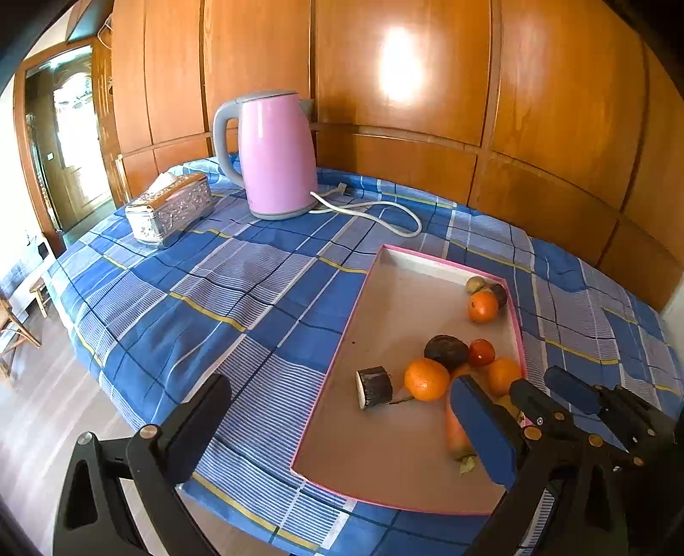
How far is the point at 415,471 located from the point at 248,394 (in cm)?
16.1

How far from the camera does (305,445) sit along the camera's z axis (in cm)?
17.8

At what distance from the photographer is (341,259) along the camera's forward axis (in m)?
0.38

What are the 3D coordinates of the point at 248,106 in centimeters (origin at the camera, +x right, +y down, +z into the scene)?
(-15.1, -31.8, 33.2)

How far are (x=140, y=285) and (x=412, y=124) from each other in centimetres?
58.6

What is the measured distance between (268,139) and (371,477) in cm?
47.2

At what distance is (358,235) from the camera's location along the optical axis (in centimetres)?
42.3

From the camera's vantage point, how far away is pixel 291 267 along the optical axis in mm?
355

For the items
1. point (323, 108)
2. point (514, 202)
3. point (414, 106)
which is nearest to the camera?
point (414, 106)

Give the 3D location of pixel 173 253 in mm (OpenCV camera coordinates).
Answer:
(-294, -79, 394)

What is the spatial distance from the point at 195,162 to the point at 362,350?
0.81m

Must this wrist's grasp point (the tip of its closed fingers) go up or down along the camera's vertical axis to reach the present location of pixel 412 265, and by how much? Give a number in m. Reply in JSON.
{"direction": "up", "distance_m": 0.079}

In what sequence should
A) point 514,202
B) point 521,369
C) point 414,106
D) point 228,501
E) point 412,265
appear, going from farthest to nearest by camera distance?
point 514,202 > point 414,106 > point 412,265 > point 521,369 > point 228,501

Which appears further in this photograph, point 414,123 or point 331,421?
point 414,123

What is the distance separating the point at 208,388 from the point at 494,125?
58.2 cm

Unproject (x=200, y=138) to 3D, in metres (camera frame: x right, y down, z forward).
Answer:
(-0.442, -0.508, 0.637)

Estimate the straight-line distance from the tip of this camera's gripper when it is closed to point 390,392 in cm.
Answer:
8.7

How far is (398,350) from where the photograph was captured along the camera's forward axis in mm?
257

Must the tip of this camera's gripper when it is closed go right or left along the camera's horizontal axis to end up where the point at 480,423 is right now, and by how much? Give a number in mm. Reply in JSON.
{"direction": "right", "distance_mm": 52}

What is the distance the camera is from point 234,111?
34.9 centimetres

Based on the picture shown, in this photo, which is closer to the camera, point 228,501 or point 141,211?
point 228,501

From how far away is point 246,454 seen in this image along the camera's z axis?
17.9 centimetres

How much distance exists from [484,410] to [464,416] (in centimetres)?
1.5

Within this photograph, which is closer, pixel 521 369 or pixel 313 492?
pixel 313 492

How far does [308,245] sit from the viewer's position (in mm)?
394

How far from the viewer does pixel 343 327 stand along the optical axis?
0.28 metres

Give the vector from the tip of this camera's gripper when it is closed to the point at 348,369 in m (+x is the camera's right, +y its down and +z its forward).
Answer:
(0.009, 0.032, 0.108)
